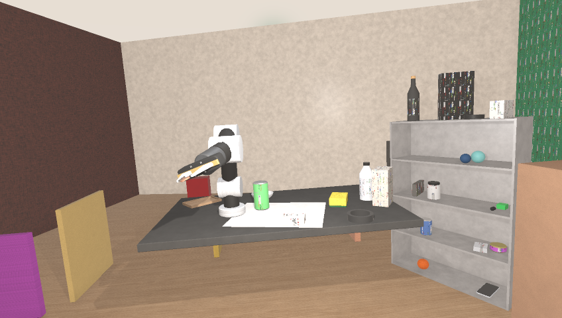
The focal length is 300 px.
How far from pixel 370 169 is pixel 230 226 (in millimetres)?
673

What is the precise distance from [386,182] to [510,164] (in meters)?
0.99

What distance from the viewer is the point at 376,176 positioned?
127.7 cm

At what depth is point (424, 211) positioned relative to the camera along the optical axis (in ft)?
7.56

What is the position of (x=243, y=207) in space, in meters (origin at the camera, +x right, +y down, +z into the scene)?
(-0.159, 0.206, 1.287)

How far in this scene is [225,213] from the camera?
1.26m

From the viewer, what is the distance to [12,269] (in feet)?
6.05

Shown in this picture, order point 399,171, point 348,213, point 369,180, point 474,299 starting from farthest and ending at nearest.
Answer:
point 399,171 > point 474,299 > point 369,180 > point 348,213

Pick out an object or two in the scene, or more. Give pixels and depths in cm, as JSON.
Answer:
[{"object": "tray", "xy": [201, 201], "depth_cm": 153.0}, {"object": "box", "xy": [293, 219], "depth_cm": 111.6}, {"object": "can", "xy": [261, 195], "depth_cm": 131.9}, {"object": "bottle", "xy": [366, 183], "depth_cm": 137.5}]

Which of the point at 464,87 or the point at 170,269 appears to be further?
the point at 170,269

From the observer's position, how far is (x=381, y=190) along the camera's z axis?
1.27 m

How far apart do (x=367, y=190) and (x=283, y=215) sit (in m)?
0.45

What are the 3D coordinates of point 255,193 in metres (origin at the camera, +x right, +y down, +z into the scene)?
(-0.111, 0.152, 1.327)

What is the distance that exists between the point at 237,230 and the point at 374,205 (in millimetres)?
593

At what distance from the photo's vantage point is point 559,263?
50.61 inches

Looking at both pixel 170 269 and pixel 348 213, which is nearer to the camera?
pixel 348 213

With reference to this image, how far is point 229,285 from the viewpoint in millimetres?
2145

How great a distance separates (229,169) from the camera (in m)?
1.26
